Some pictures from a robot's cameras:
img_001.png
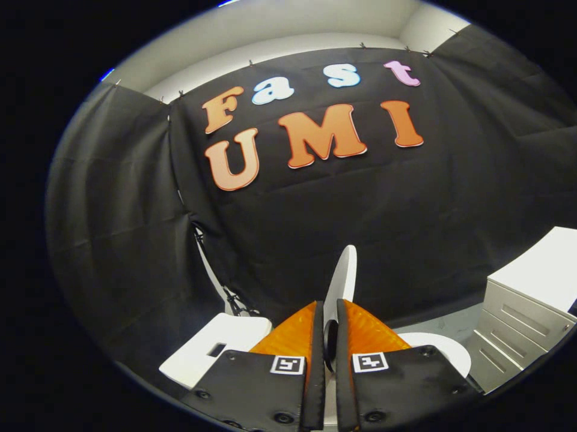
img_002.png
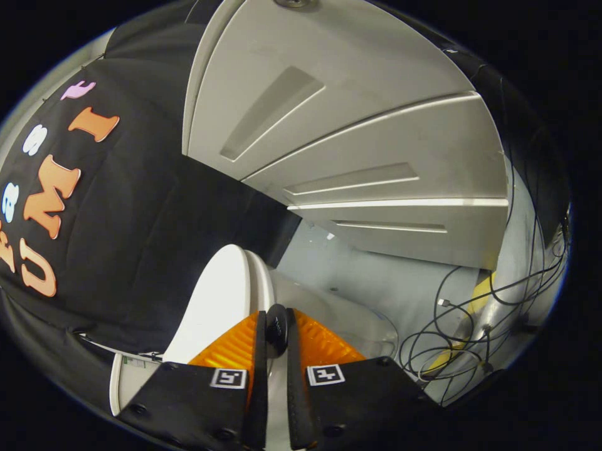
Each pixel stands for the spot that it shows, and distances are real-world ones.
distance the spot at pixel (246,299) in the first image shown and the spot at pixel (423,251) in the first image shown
About 117.9 centimeters.
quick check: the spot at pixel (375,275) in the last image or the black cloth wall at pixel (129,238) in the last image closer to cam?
The spot at pixel (375,275) in the last image.
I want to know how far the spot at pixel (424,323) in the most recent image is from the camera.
About 32.2 centimeters.
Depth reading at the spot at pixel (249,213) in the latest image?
About 110.7 centimeters.
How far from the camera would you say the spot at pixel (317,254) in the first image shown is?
About 100.2 centimeters.
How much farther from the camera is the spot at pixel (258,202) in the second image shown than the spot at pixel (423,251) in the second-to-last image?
26.3 centimeters.
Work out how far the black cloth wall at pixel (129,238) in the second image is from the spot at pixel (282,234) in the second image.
About 89.1 centimeters.
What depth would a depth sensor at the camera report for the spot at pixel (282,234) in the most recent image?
About 129.1 centimeters.
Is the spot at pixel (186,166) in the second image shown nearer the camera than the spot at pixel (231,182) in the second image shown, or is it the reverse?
The spot at pixel (186,166) in the second image shown.
